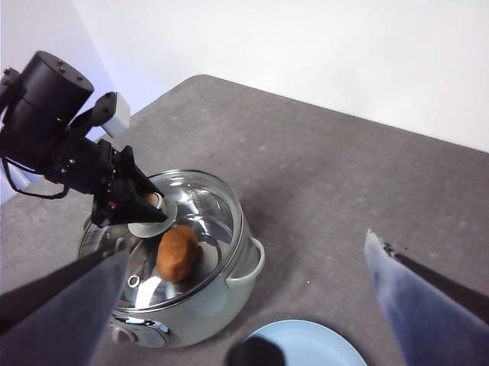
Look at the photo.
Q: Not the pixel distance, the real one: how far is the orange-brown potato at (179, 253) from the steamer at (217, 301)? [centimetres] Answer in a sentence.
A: My estimate is 9.7 centimetres.
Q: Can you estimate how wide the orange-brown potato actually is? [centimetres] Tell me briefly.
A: Maybe 6.5 centimetres.
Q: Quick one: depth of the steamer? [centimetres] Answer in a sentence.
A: The steamer sits about 45.5 centimetres away.
